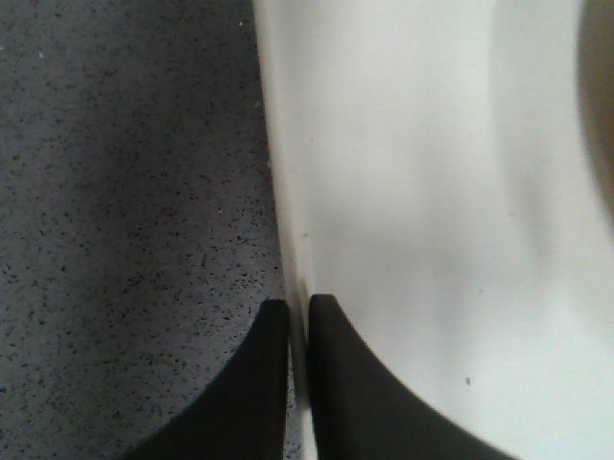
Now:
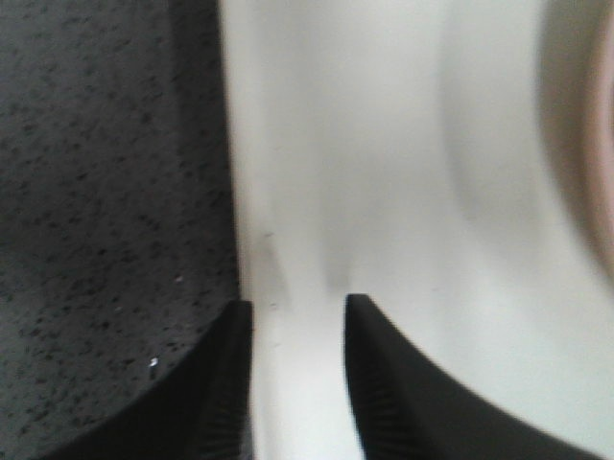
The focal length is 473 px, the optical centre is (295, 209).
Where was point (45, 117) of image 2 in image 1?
[152, 118]
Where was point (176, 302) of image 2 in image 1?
[217, 223]
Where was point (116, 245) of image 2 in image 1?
[186, 189]
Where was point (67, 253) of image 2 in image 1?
[159, 192]
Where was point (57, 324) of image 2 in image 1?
[150, 231]
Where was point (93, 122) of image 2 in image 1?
[178, 122]
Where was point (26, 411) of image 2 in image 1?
[128, 279]
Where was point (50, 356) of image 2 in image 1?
[144, 248]
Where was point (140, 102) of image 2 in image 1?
[205, 113]
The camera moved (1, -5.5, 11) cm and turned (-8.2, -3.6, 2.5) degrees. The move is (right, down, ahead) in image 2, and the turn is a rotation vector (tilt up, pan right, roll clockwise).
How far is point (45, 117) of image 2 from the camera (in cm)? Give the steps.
Match in image 1: (152, 118)
Lens distortion: small
Corrected for the turn = (152, 118) rotated by (8.2, 3.6, -2.5) degrees = (174, 54)
Parallax in x = 174 - 45 = 129 px
Pixels from centre = 174 - 295 = -121 px
Depth = (focal length * move right - pixels from centre * move ahead) / parallax = (473 * 1 - (-121) * 11) / 129 = (473 - (-1331)) / 129 = 1804 / 129 = 14.0 cm
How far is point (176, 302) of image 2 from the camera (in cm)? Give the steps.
Match in image 1: (217, 223)
Lens distortion: small
Corrected for the turn = (217, 223) rotated by (8.2, 3.6, -2.5) degrees = (246, 158)
Parallax in y = 158 - 302 = -144 px
Pixels from centre = 158 - 209 = -51 px
Depth = (focal length * move down - pixels from centre * move ahead) / parallax = (473 * (-5.5) - (-51) * 11) / (-144) = (-2601.5 - (-561)) / (-144) = -2040.5 / (-144) = 14.2 cm
